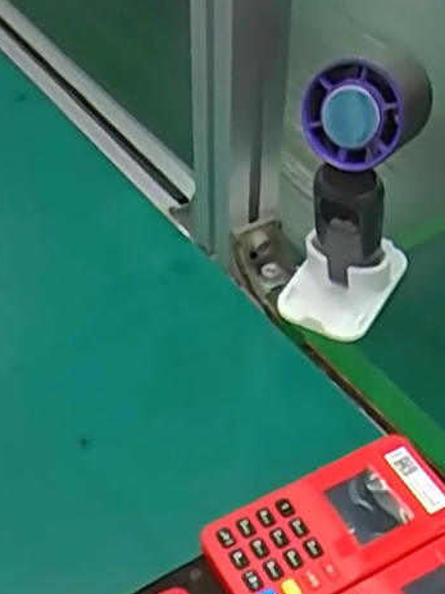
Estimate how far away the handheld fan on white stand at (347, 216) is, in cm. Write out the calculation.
Endpoints: (373, 58), (331, 338)
Physical span ≈ 16.1 cm
Apparent span = sqrt((373 - 331)^2 + (338 - 58)^2) = 283 px
Focal length ≈ 840 px
Depth = focal length * physical span / apparent span = 840 * 16.1 / 283 = 47.8 cm
